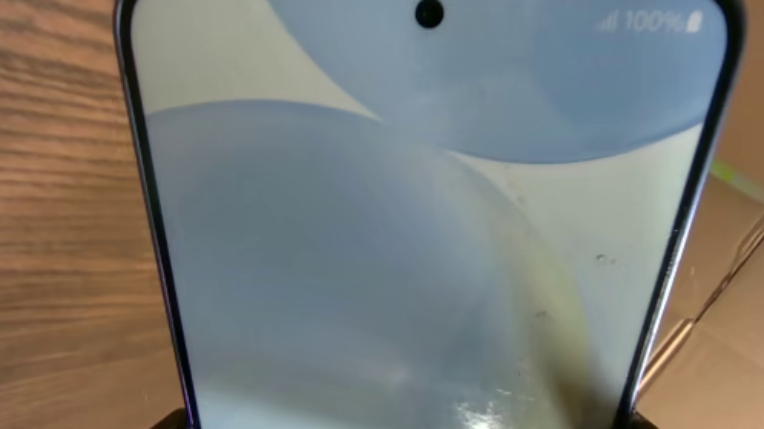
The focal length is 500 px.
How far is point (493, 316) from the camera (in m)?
0.074
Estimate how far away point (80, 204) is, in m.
0.239
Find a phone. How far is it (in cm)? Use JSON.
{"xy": [424, 147], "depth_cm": 6.4}
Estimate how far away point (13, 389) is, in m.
0.273
